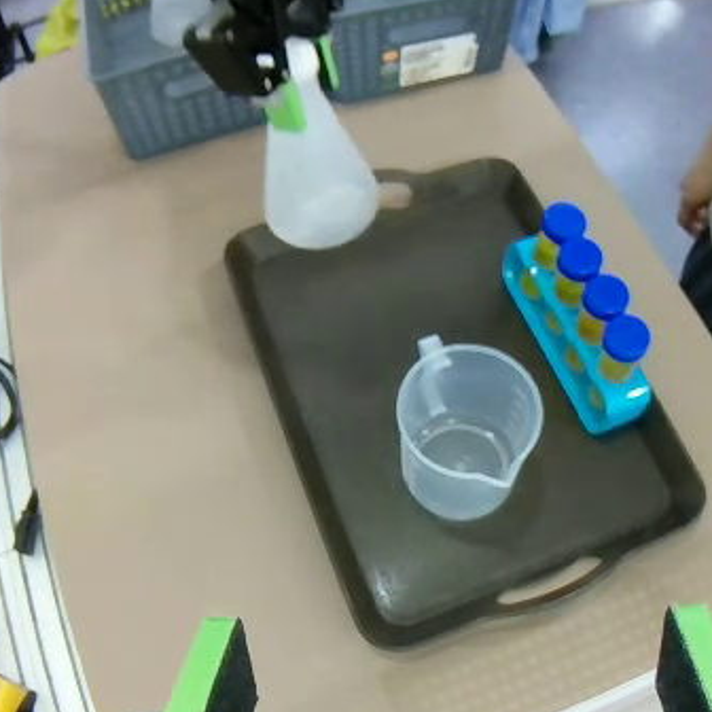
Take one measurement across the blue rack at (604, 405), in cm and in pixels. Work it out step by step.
Physical size ≈ 17.3 cm
Edges: (525, 241), (626, 422)
Size in the image = √((626 - 525)² + (422 - 241)²) = 207 px
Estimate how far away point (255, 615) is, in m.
0.551
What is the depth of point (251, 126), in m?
0.756
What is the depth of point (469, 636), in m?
0.551
